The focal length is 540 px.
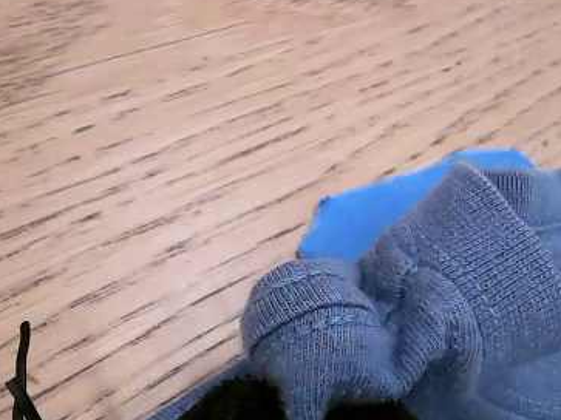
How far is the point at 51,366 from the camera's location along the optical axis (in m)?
0.10

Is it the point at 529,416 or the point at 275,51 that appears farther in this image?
the point at 275,51

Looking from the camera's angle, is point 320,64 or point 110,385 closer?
point 110,385

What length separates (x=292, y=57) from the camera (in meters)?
0.15

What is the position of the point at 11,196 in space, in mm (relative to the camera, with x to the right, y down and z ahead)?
(-55, -3, 112)

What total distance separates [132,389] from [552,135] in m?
0.13

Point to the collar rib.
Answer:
(419, 303)

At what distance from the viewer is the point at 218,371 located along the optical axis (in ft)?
0.33

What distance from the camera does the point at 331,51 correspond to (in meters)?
0.15

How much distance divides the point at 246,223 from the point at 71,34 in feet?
0.22

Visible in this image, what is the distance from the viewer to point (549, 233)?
12.8 centimetres

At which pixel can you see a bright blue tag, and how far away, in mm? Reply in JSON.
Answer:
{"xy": [362, 213], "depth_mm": 123}

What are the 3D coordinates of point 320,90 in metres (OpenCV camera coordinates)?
(0.011, -0.032, 0.143)

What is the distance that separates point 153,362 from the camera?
0.328 feet

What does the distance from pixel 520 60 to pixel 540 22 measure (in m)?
0.02

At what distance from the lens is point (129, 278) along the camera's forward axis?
0.11 m

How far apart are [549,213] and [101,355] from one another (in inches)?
4.22

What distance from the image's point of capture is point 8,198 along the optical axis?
4.39 inches
